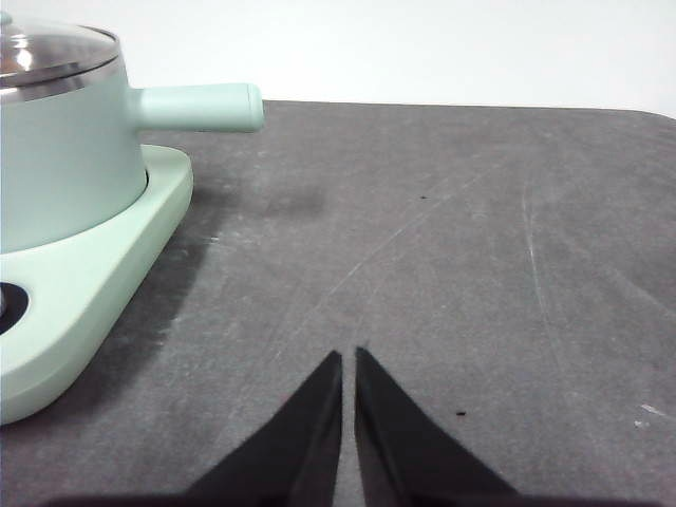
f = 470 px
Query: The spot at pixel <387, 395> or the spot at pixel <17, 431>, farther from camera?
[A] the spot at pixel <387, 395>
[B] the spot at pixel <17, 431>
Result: [B]
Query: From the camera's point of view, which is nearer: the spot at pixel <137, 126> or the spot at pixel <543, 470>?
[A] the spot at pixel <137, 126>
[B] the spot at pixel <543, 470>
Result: [B]
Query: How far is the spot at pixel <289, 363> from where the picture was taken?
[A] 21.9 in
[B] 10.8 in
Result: [B]
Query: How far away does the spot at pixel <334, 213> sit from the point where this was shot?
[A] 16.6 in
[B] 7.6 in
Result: [A]
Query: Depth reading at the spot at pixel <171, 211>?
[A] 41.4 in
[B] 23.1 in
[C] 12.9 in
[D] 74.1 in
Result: [C]
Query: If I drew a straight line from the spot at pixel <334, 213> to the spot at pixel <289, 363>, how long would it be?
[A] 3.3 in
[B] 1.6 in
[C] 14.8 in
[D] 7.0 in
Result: [D]
